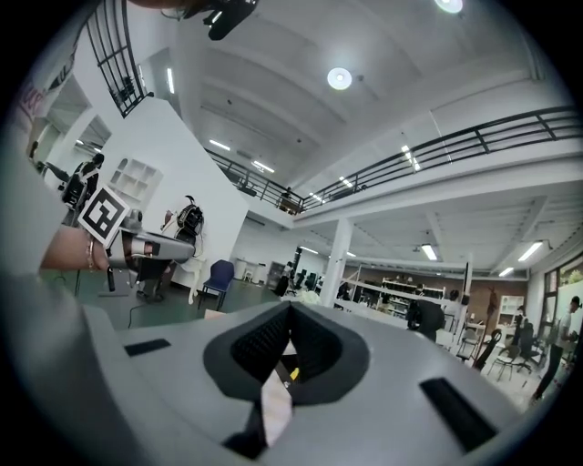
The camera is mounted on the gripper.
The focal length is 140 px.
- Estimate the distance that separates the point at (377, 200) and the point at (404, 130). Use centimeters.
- ~424.3 centimeters
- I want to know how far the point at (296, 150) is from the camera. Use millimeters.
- Somewhere near 6227 millimeters.
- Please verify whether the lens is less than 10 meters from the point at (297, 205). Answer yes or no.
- yes
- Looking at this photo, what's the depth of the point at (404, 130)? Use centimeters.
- Estimated at 344.2 centimeters.
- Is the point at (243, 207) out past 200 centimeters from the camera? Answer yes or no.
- yes
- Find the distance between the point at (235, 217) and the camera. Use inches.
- Close to 106.0 inches.
